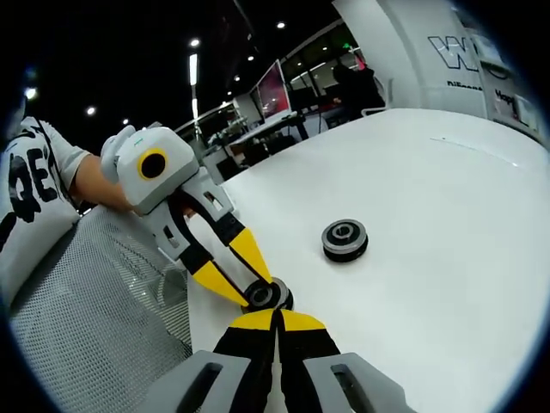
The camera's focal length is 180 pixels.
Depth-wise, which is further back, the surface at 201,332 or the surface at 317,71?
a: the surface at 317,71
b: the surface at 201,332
a
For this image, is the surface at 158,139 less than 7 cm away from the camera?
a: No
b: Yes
a
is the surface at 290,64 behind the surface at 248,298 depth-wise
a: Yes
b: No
a
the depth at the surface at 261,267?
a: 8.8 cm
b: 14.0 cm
b
